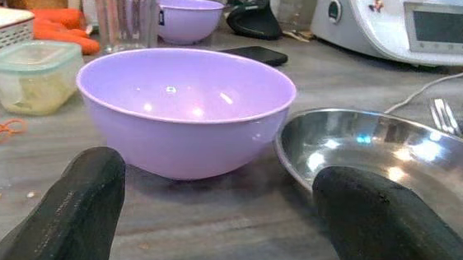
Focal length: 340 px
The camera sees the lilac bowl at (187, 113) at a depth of 27 cm.
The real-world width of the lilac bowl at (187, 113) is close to 11 cm.
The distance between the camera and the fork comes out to 34 cm.
